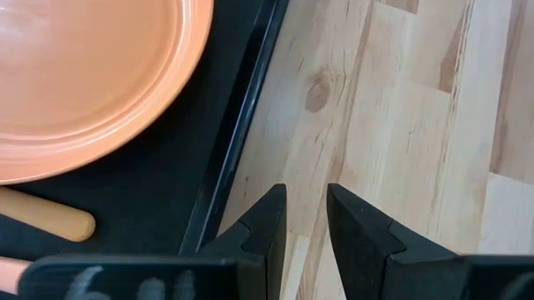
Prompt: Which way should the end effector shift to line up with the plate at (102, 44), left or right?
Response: left

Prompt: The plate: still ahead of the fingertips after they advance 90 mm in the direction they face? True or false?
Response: true

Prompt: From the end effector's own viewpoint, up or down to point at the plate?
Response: up

